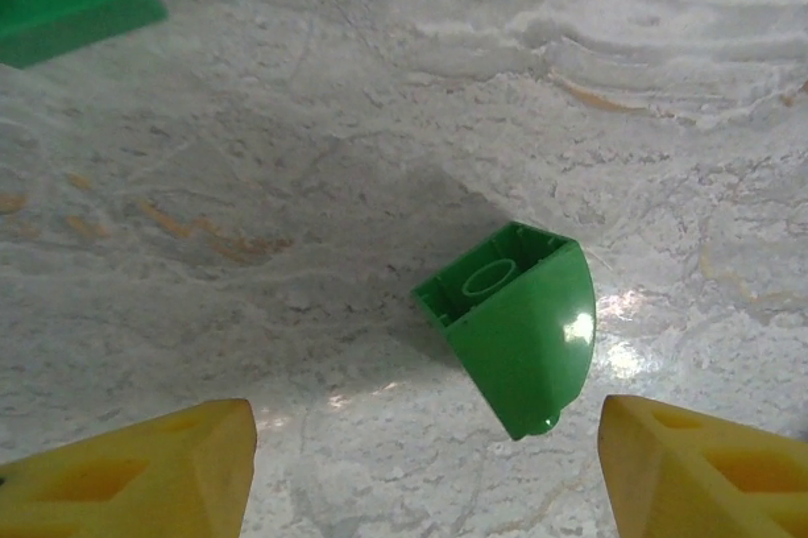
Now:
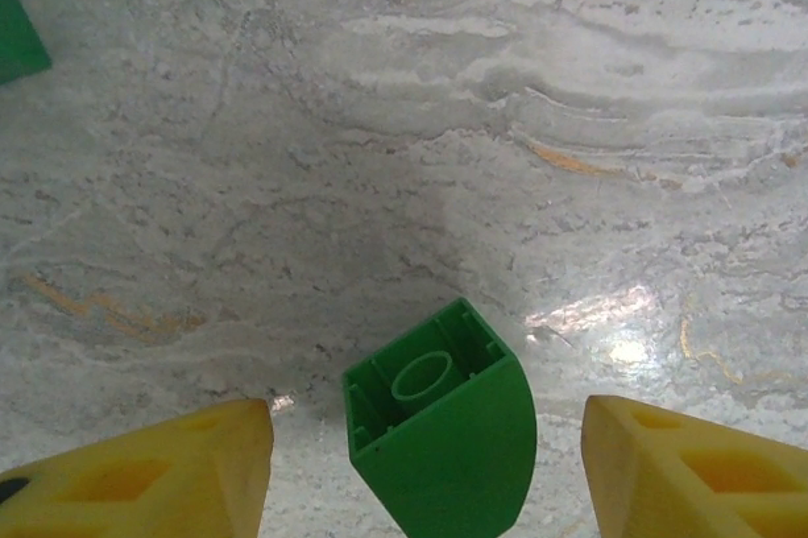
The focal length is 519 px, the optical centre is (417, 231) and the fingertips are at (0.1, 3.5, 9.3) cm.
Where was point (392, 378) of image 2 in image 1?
[462, 283]
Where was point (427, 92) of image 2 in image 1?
[480, 41]
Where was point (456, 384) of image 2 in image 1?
[524, 271]
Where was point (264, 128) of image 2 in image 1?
[343, 71]
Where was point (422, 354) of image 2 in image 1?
[487, 263]
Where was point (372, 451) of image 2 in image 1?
[461, 324]
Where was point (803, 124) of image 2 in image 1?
[796, 69]
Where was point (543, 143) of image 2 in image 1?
[578, 84]
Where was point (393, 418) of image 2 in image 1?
[470, 305]
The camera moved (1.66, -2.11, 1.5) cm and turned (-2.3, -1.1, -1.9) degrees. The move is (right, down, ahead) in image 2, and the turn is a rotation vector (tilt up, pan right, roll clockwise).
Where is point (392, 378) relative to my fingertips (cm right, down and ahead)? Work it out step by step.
Same point in image 1: (462, 283)
Lens distortion: small
Without the rotation = (462, 283) rotated by (2.3, 1.1, 1.9) degrees = (470, 264)
Disparity in y = 264 - 378 = -114 px
Pixels from centre = 264 - 231 = 33 px
Depth = (focal length * move down - pixels from centre * move ahead) / disparity = (519 * (-2.11) - 33 * 1.5) / (-114) = (-1095.09 - 49.5) / (-114) = -1144.59 / (-114) = 10.0 cm
Right of the camera = (x - centre x) * depth / focal length = (392 - 417) * 10.0 / 519 = -0.5 cm
Down from the camera = (y - centre y) * depth / focal length = (378 - 231) * 10.0 / 519 = 2.8 cm
From the fingertips = (right, down, depth) - fingertips = (-0.5, 2.8, 10.0) - (0.1, 3.5, 9.3) = (-0.6, -0.7, 0.7) cm
Between the fingers? maybe
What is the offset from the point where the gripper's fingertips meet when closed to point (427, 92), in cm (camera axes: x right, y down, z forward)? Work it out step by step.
Same point in image 1: (480, 41)
Lens distortion: small
Without the rotation = (480, 41) rotated by (2.3, 1.1, 1.9) degrees = (498, 19)
Disparity in y = 19 - 92 = -73 px
Pixels from centre = 19 - 231 = -212 px
Depth = (focal length * move down - pixels from centre * move ahead) / disparity = (519 * (-2.11) - (-212) * 1.5) / (-73) = (-1095.09 - (-318)) / (-73) = -777.09 / (-73) = 10.6 cm
Right of the camera = (x - centre x) * depth / focal length = (427 - 417) * 10.6 / 519 = 0.2 cm
Down from the camera = (y - centre y) * depth / focal length = (92 - 231) * 10.6 / 519 = -2.8 cm
From the fingertips = (right, down, depth) - fingertips = (0.2, -2.8, 10.6) - (0.1, 3.5, 9.3) = (0.1, -6.3, 1.3) cm
Between the fingers? no
